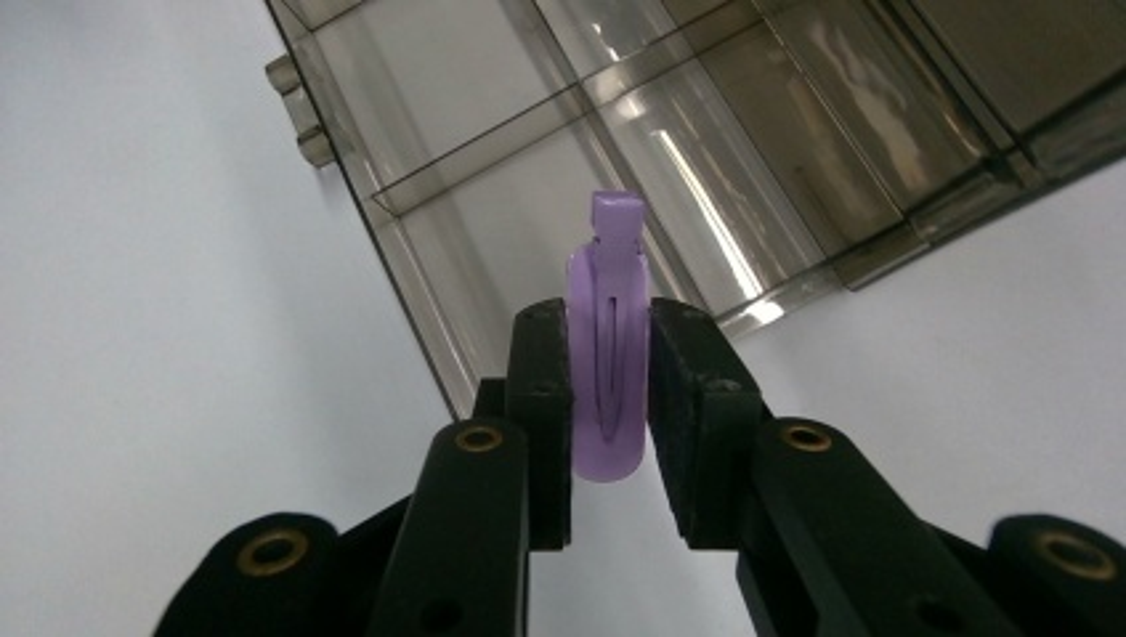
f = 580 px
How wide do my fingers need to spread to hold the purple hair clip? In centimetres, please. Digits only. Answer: 1.3
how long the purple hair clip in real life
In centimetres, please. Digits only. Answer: 4.7
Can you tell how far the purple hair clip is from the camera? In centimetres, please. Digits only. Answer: 9.3
